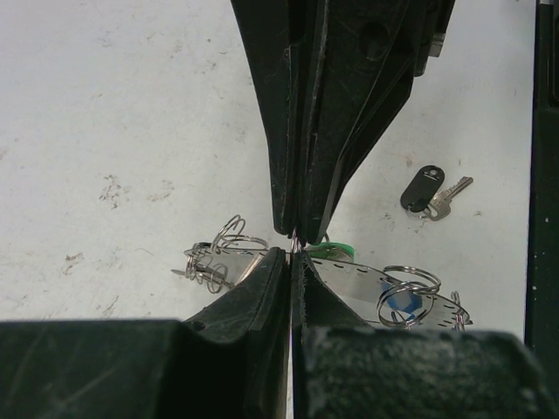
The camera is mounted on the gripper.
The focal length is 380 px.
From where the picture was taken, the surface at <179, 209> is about 33.2 cm away.
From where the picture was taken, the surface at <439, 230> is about 28.8 cm away.
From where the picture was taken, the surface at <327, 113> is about 11.5 cm away.
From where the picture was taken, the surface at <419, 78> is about 36.1 cm away.
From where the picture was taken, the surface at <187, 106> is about 38.7 cm away.
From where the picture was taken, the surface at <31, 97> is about 42.9 cm away.
